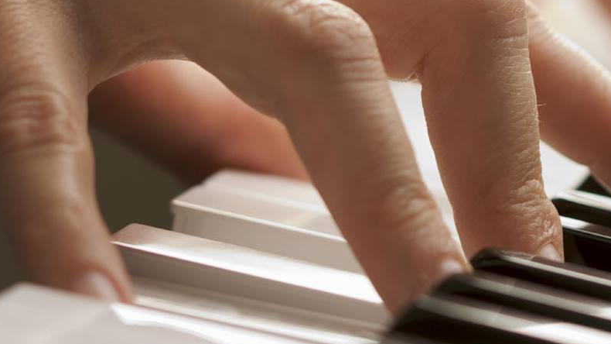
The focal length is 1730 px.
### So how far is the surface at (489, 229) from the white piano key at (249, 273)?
5 centimeters

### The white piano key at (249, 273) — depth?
27 centimeters

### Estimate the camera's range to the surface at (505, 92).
31 centimeters

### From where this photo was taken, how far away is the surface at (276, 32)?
28 centimeters

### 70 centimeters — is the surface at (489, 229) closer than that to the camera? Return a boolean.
true

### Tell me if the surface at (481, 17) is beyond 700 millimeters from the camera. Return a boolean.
false

